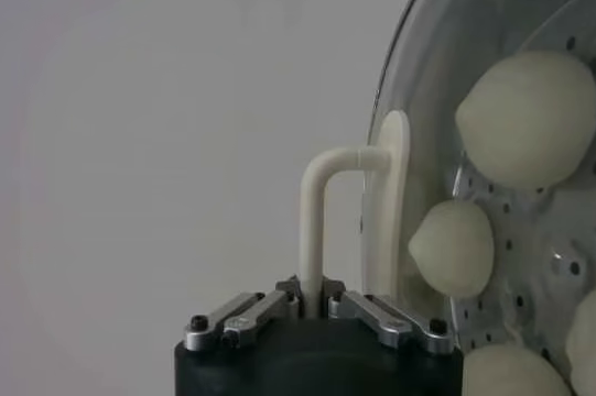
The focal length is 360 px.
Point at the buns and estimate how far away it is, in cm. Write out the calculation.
Position in the image: (529, 114)
Opposite edges: (481, 76), (580, 158)
Span in pixels = √((580 − 481)² + (158 − 76)²) = 129 px
Actual span ≈ 6.3 cm
Distance = focal length × actual span / span in pixels = 360 × 6.3 / 129 = 17.6 cm
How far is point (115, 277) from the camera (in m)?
0.545
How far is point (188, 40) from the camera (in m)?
0.474
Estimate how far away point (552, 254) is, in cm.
19.8
